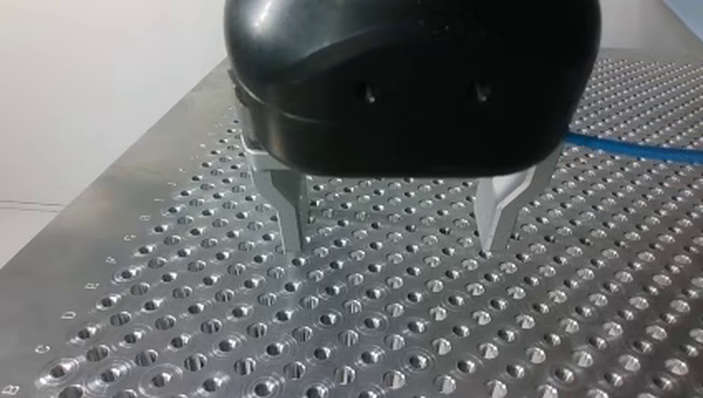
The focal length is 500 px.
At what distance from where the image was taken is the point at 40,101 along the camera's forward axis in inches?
50.66

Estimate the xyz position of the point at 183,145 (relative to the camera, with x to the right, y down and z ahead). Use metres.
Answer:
(-0.129, -0.051, 0.373)

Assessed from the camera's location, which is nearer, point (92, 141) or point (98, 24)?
point (98, 24)

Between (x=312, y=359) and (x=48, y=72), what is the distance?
133.2 cm

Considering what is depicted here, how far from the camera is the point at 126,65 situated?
1.214 m

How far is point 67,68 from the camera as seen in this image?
1229 millimetres

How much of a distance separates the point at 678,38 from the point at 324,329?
3.860ft

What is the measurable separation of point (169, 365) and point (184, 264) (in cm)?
6.5

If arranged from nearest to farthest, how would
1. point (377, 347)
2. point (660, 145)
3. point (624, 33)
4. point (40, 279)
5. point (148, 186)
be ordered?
point (377, 347) → point (40, 279) → point (148, 186) → point (660, 145) → point (624, 33)

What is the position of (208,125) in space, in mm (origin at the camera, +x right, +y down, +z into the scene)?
(-120, -72, 407)

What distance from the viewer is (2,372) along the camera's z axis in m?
0.195

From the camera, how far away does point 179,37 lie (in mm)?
1166

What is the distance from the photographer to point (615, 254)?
28.3cm

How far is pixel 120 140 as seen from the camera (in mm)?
1336

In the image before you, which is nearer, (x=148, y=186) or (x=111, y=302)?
(x=111, y=302)

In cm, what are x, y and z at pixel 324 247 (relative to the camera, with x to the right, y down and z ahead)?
(-1.8, 1.8, 27.4)

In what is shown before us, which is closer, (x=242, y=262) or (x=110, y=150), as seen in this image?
(x=242, y=262)

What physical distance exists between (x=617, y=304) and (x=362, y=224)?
0.138m

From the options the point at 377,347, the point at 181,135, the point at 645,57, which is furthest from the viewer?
the point at 645,57

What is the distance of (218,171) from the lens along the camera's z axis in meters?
0.343

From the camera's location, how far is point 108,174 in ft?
1.084

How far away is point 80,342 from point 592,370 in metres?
0.213
